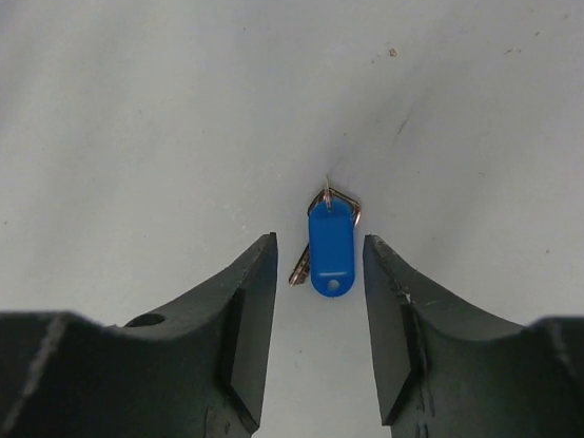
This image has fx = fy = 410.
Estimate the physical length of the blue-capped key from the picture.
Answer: That's around 47 millimetres.
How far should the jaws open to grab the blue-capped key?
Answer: Something like 21 millimetres.
